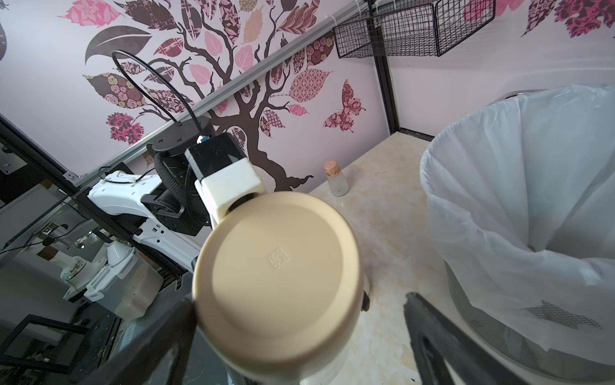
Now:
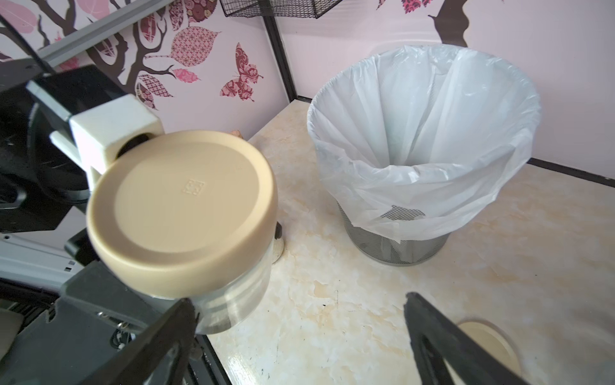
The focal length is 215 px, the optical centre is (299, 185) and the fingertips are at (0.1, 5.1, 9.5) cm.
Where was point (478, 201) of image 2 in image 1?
out of view
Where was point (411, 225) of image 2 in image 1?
[572, 335]
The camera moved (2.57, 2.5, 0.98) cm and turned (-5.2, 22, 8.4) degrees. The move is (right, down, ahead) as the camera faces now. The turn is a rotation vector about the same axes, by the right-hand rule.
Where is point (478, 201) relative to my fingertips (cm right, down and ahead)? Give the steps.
Same point in image 1: out of view, so can't triangulate
Depth ≈ 24.0 cm
Right of the camera = (x - centre x) · depth / focal length = (478 - 299) · 24.0 / 215 = 20.0 cm
Down from the camera = (y - centre y) · depth / focal length = (201 - 185) · 24.0 / 215 = 1.8 cm
Offset = (right, down, depth) - fingertips = (20.0, 1.8, 24.0) - (0.1, 5.1, 9.5) = (19.9, -3.3, 14.5) cm
Between the fingers? no
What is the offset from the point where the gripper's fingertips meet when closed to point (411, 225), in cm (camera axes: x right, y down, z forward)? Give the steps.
Same point in image 1: (572, 335)
Lens distortion: small, but non-square pixels can throw off triangulation
Depth ≈ 25.7 cm
Right of the camera ≈ 13.3 cm
Down from the camera ≈ 4.4 cm
Offset = (right, down, depth) - fingertips = (13.3, 4.4, 25.7) - (0.1, 5.1, 9.5) = (13.2, -0.7, 16.2) cm
Between the fingers? no
